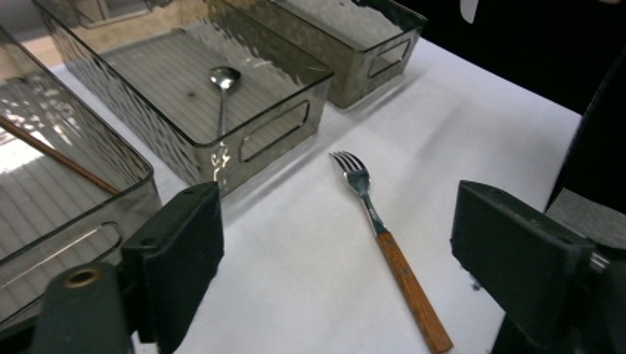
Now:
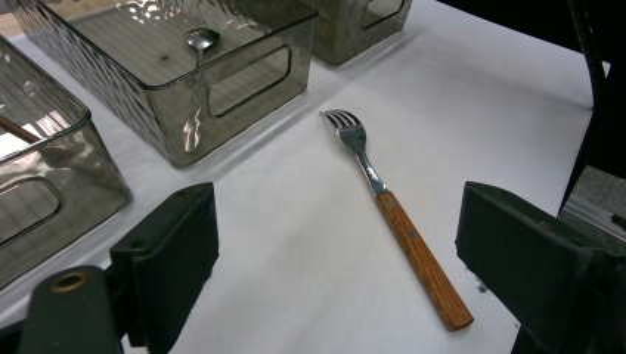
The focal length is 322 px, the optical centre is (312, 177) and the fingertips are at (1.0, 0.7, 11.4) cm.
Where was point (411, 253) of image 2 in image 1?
[404, 287]
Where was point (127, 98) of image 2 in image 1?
[171, 144]
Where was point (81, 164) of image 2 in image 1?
[141, 208]
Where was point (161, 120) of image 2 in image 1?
[203, 168]
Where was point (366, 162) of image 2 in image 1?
[369, 204]
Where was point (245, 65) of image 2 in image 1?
[272, 119]
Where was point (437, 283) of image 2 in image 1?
[425, 314]
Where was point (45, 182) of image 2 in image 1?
[114, 224]
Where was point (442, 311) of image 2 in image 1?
[428, 338]
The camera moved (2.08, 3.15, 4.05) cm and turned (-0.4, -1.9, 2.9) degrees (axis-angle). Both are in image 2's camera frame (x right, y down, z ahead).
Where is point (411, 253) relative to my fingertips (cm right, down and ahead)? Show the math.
Match in image 1: (404, 287)
Lens distortion: small
With the camera's turn undone = (404, 287) rotated by (0.4, 1.9, -2.9) degrees = (421, 281)
Disparity in y = 281 - 253 = 28 px
Pixels from centre = 281 - 177 = 104 px
Depth = (focal length * move down - pixels from centre * move ahead) / disparity = (322 * 3.15 - 104 * 4.05) / 28 = (1014.3 - 421.2) / 28 = 593.1 / 28 = 21.2 cm
Right of the camera = (x - centre x) * depth / focal length = (411 - 312) * 21.2 / 322 = 6.5 cm
Down from the camera = (y - centre y) * depth / focal length = (253 - 177) * 21.2 / 322 = 5.0 cm
From the fingertips = (right, down, depth) - fingertips = (6.5, 5.0, 21.2) - (1.0, 0.7, 11.4) = (5.5, 4.3, 9.8) cm
Between the fingers? no
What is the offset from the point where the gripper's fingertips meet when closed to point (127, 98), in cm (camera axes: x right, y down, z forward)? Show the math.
Match in image 1: (171, 144)
Lens distortion: small
With the camera's turn undone = (171, 144) rotated by (0.4, 1.9, -2.9) degrees = (182, 149)
Disparity in x = 182 - 127 = 55 px
Pixels from centre = 182 - 312 = -130 px
Depth = (focal length * move right - pixels from centre * move ahead) / disparity = (322 * 2.08 - (-130) * 4.05) / 55 = (669.76 - (-526.5)) / 55 = 1196.26 / 55 = 21.8 cm
Right of the camera ≈ -12.7 cm
Down from the camera ≈ -5.4 cm
From the fingertips = (right, down, depth) - fingertips = (-12.7, -5.4, 21.8) - (1.0, 0.7, 11.4) = (-13.7, -6.1, 10.4) cm
Between the fingers? no
